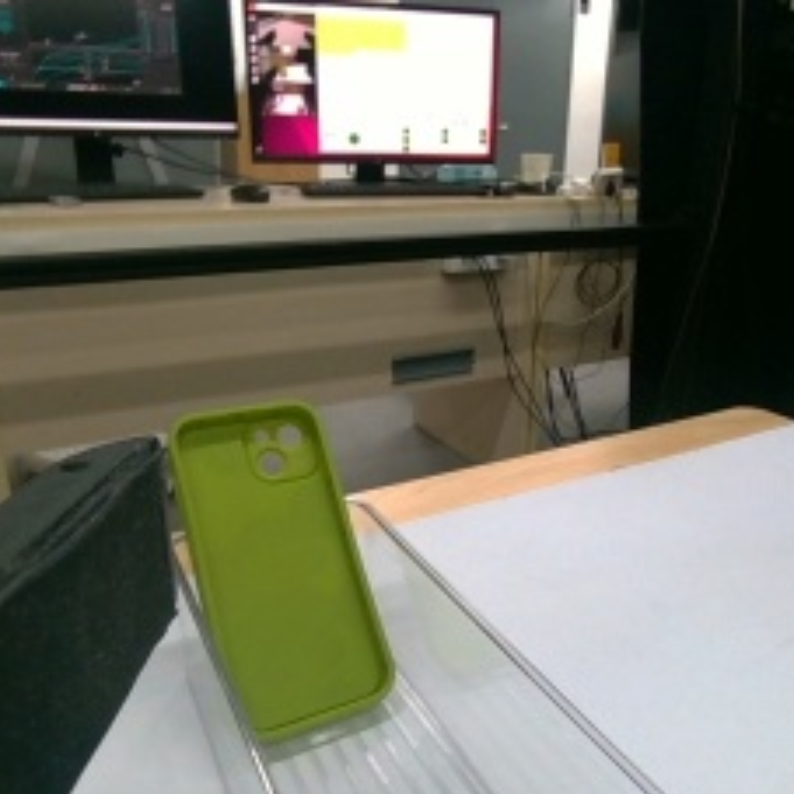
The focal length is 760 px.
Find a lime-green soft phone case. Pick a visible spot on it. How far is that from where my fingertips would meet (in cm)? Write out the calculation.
Where the fingertips would meet: at (504, 468), depth ≈ 11.4 cm
Lime-green soft phone case: at (274, 554), depth ≈ 35.8 cm
Ahead = object depth − fingertip depth = 35.8 − 11.4 = 24.4 cm
Right of the fingertips ≈ -8.7 cm
Down from the fingertips ≈ 5.7 cm
Straight-line distance = √(ahead² + right² + down²) = √(24.4² + (-8.7)² + 5.7²) = 26.5 cm
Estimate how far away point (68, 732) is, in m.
0.070
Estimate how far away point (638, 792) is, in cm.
21.8
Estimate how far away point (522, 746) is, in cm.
27.6
